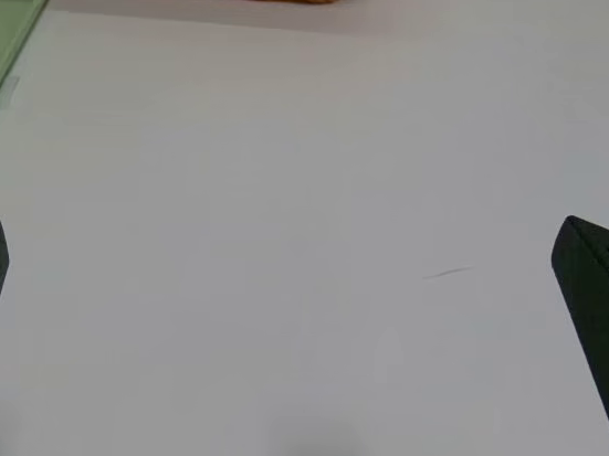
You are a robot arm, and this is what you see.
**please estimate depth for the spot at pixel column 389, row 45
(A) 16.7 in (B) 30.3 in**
A

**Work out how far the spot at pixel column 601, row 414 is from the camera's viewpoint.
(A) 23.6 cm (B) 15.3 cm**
A

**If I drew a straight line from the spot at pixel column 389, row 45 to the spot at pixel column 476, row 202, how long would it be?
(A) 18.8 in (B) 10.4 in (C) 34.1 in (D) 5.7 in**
D

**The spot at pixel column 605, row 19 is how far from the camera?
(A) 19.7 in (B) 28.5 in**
A

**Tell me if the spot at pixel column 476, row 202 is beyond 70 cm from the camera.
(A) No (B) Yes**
A

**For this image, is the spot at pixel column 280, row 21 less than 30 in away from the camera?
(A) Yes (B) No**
A

